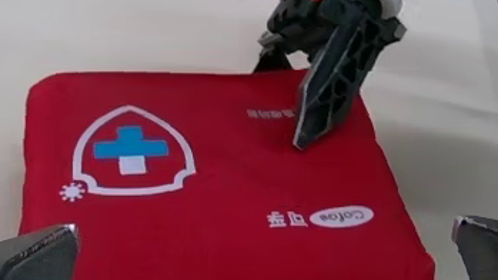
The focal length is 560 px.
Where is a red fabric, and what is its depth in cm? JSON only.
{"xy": [191, 273], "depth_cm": 21.5}
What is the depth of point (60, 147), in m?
0.259
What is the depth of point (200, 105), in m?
0.287
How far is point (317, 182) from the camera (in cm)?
25.3
